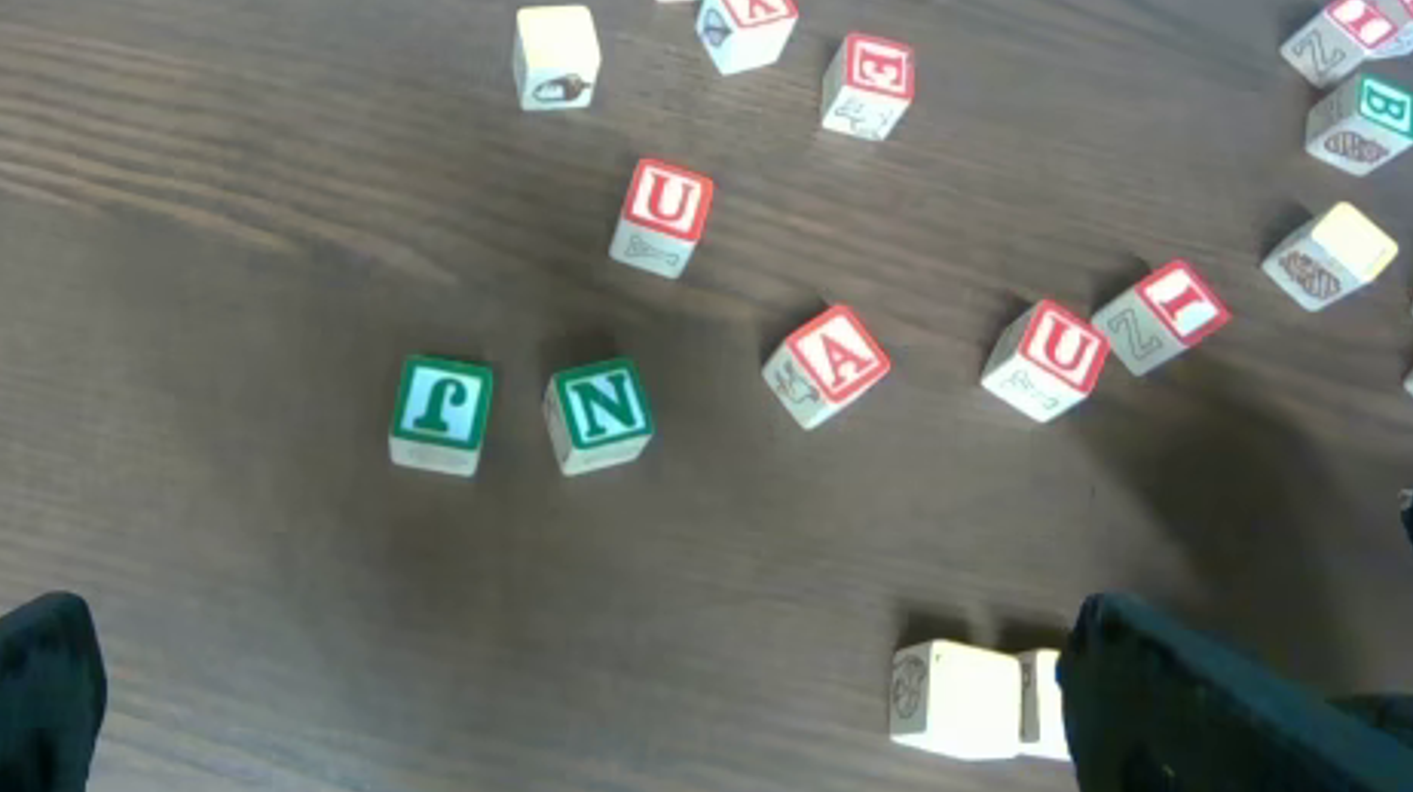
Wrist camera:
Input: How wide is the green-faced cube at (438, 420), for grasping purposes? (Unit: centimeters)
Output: 3.0 centimeters.
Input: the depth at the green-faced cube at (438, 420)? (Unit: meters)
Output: 0.328 meters.
